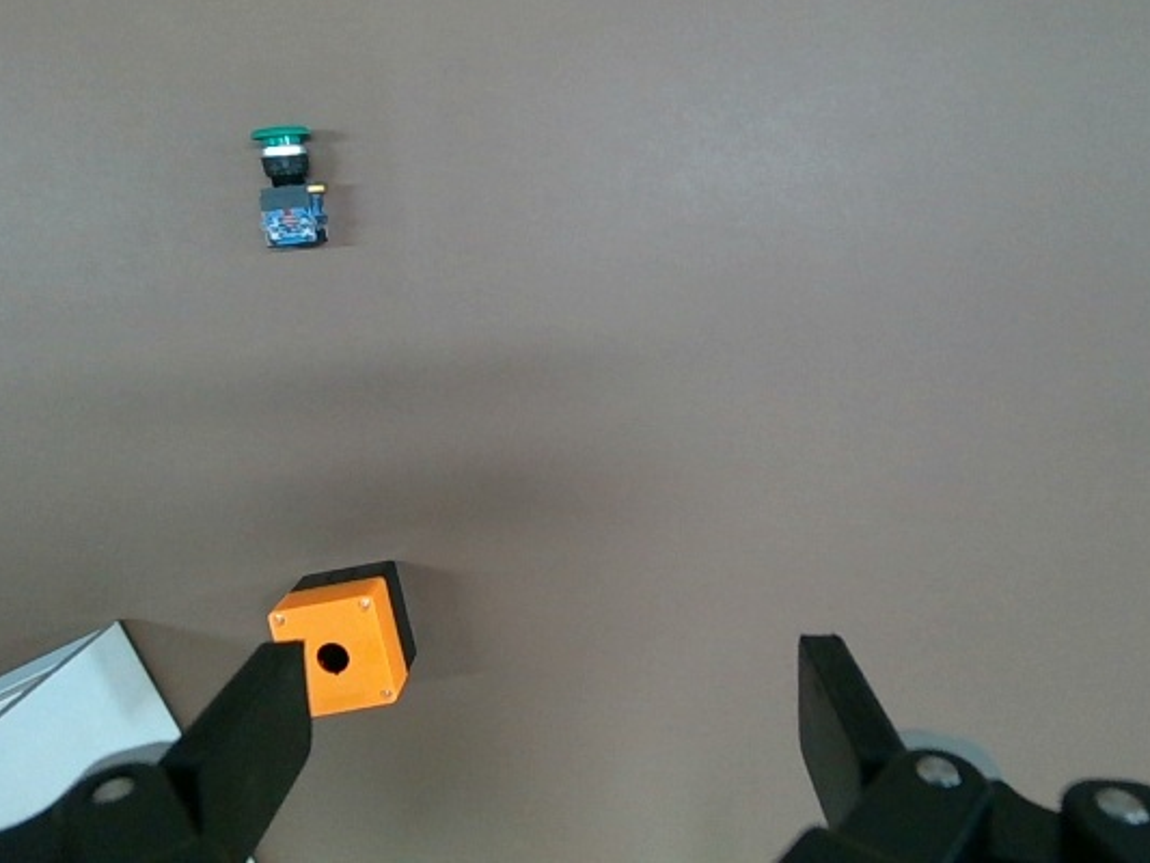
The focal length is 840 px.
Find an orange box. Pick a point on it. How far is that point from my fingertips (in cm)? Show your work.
Where the fingertips would meet: pixel (554, 652), depth ≈ 16.4 cm
Orange box: pixel (348, 613), depth ≈ 55.4 cm
Forward = object depth - fingertip depth = 55.4 - 16.4 = 39.0 cm
Right of the fingertips ≈ -16.3 cm
Down from the fingertips ≈ 11.7 cm
Total distance = √(forward² + right² + down²) = √(39.0² + (-16.3)² + 11.7²) = 43.9 cm
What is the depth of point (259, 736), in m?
0.129
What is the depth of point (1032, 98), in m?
0.570
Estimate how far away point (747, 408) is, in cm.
60.0
